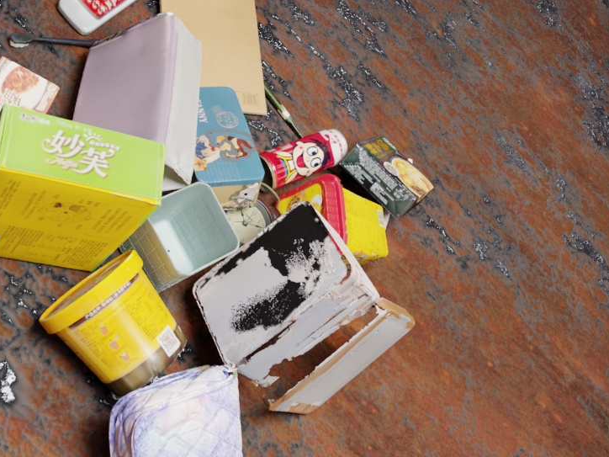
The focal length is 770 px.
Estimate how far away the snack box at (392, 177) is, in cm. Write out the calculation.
Opposite edges: (355, 144), (417, 203)
Real size ≈ 12.2 cm
Apparent size = √((417 - 355)² + (203 - 144)²) = 86 px
Distance from the camera = focal length × real size / apparent size = 770 × 12.2 / 86 = 109.2 cm
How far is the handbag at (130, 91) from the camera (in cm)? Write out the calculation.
Opposite edges: (164, 12), (164, 191)
Real size ≈ 21.2 cm
Apparent size = 191 - 12 = 179 px
Distance from the camera = focal length × real size / apparent size = 770 × 21.2 / 179 = 91.2 cm
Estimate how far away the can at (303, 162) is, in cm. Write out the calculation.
Opposite edges: (268, 170), (346, 140)
Real size ≈ 11.5 cm
Apparent size = √((346 - 268)² + (170 - 140)²) = 84 px
Distance from the camera = focal length × real size / apparent size = 770 × 11.5 / 84 = 105.4 cm
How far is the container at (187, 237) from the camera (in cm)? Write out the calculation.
Opposite edges: (120, 251), (216, 198)
Real size ≈ 12.5 cm
Apparent size = √((216 - 120)² + (251 - 198)²) = 110 px
Distance from the camera = focal length × real size / apparent size = 770 × 12.5 / 110 = 87.5 cm
